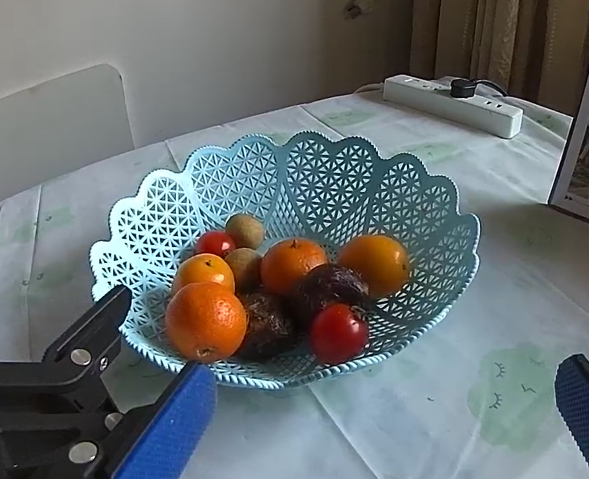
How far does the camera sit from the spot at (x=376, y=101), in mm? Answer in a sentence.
The camera sees the spot at (x=376, y=101) at a depth of 535 millimeters.

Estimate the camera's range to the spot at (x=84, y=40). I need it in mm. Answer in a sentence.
Along the camera's viewing axis, the spot at (x=84, y=40) is 591 millimeters out.

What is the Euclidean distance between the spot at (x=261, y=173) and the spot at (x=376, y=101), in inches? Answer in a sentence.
A straight line from the spot at (x=261, y=173) to the spot at (x=376, y=101) would be 11.3 inches long.

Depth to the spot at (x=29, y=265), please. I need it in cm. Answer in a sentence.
Relative to the camera, the spot at (x=29, y=265) sits at a depth of 29.9 centimeters.

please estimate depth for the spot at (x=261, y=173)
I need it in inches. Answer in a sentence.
In camera coordinates, the spot at (x=261, y=173) has a depth of 12.5 inches.

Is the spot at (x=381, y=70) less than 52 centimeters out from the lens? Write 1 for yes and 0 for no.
0

